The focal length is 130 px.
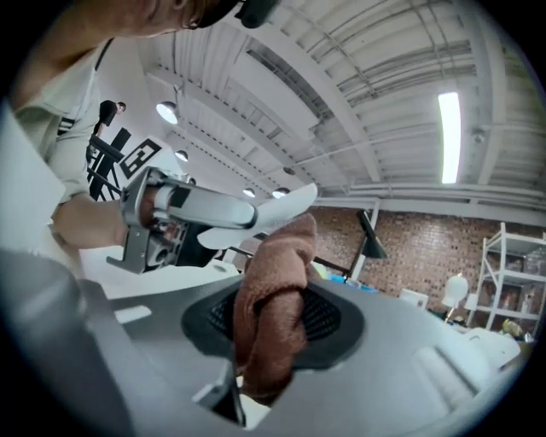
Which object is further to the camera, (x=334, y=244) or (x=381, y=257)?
(x=334, y=244)

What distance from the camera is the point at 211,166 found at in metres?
5.198

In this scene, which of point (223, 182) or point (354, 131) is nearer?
point (354, 131)

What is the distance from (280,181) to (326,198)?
1.997 meters

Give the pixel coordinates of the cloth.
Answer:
[273, 317]

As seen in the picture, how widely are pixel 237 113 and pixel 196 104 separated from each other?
128.4cm

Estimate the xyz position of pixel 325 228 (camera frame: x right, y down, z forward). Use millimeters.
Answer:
(1298, 403, 3154)

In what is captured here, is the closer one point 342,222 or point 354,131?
point 354,131

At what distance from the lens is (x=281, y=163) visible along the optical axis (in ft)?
10.134

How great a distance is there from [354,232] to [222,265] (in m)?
2.797

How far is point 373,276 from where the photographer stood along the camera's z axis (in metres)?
1.799

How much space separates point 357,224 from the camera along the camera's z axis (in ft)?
8.355

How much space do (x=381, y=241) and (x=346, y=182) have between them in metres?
1.440

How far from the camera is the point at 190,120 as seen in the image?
3131mm

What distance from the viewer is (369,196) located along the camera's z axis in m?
2.456

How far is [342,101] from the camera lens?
1.234m

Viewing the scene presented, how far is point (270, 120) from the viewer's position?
2.308 m

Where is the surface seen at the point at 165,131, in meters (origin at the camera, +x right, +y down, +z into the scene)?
(-4.462, -3.345, 3.779)
